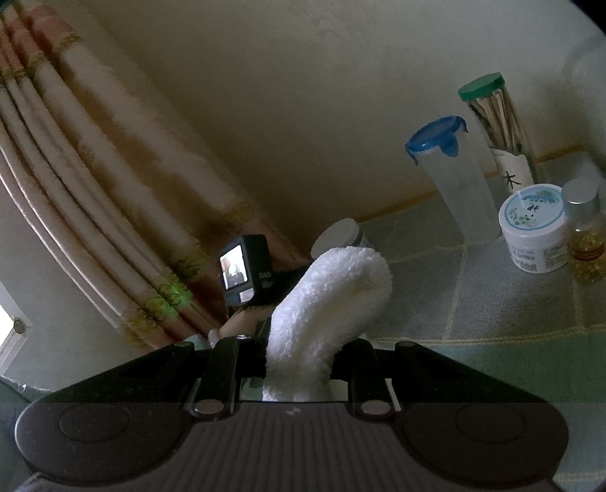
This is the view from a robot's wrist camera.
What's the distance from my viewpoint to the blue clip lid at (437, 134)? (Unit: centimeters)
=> I'd say 26.5 centimeters.
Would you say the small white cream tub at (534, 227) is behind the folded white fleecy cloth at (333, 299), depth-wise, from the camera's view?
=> yes
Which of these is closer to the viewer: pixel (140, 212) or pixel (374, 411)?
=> Looks like pixel (374, 411).
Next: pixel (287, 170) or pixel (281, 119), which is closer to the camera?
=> It looks like pixel (281, 119) is nearer.
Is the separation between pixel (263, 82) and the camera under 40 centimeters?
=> no
